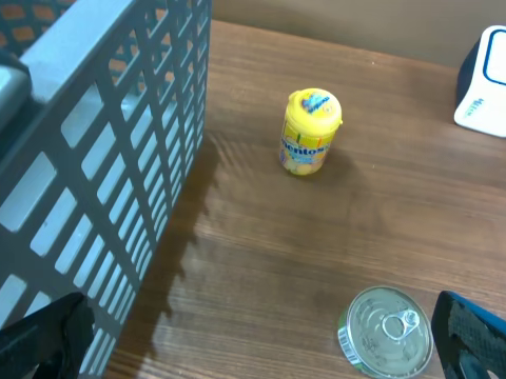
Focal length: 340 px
How far should the jaws open to grab the can at (312, 120)?
a. 5.2 cm
b. 3.6 cm
c. 1.8 cm
d. 2.5 cm
=> a. 5.2 cm
Give me the longest visible dimension of the can at (312, 120).
a. 19.5 cm
b. 9.6 cm
c. 39.6 cm
d. 80.3 cm
=> b. 9.6 cm
Guess how far the can at (312, 120) is from the lens.
a. 8.1 cm
b. 33.5 cm
c. 16.5 cm
=> b. 33.5 cm
